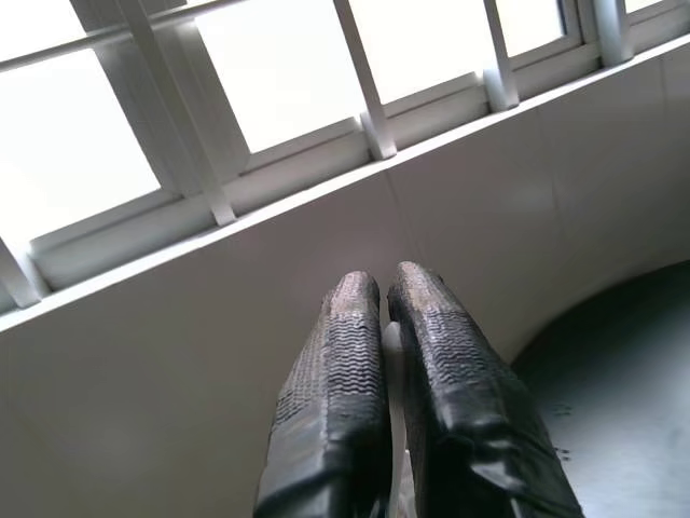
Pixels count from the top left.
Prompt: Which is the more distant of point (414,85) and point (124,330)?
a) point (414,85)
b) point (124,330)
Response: a

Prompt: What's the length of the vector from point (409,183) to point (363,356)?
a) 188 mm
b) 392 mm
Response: b

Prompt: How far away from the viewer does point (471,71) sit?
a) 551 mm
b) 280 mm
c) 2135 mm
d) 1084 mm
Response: a

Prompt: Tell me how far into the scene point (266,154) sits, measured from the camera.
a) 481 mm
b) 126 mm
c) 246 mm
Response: a

